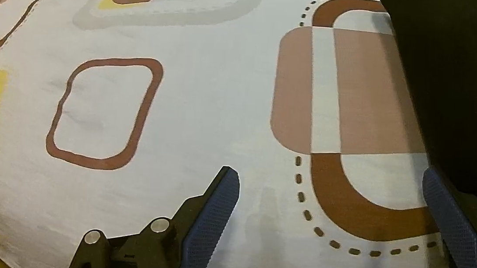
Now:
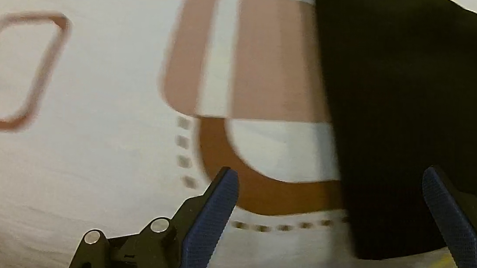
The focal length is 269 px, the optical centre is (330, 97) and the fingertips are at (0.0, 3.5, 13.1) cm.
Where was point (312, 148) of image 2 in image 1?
[415, 176]
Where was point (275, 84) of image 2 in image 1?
[380, 118]
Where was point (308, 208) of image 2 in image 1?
[415, 232]
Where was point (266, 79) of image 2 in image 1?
[371, 114]
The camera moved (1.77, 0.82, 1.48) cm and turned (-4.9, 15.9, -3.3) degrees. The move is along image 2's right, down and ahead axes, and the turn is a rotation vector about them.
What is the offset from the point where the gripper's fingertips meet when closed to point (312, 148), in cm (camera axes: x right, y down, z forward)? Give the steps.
Same point in image 1: (415, 176)
Lens distortion: too large to triangulate
Depth by eye ~ 16.1 cm
Right of the camera = (x - centre x) * depth / focal length = (312 - 330) * 16.1 / 269 = -1.1 cm
Down from the camera = (y - centre y) * depth / focal length = (148 - 97) * 16.1 / 269 = 3.1 cm
Offset = (right, down, depth) - fingertips = (-1.1, 3.1, 16.1) - (0.0, 3.5, 13.1) = (-1.1, -0.4, 3.0) cm
Is that point where the fingertips would close? no
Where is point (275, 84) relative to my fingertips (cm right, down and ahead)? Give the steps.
Same point in image 1: (380, 118)
Lens distortion: small
With the camera's turn undone = (380, 118) rotated by (4.9, -15.9, 3.3) degrees = (304, 95)
Disparity in x = 304 - 275 = 29 px
Pixels from centre = 304 - 330 = -26 px
Depth = (focal length * move right - pixels from centre * move ahead) / disparity = (269 * 1.77 - (-26) * 1.48) / 29 = (476.13 - (-38.48)) / 29 = 514.61 / 29 = 17.7 cm
Right of the camera = (x - centre x) * depth / focal length = (275 - 330) * 17.7 / 269 = -3.6 cm
Down from the camera = (y - centre y) * depth / focal length = (84 - 97) * 17.7 / 269 = -0.9 cm
Offset = (right, down, depth) - fingertips = (-3.6, -0.9, 17.7) - (0.0, 3.5, 13.1) = (-3.6, -4.4, 4.6) cm
Is that point where the fingertips would close? no
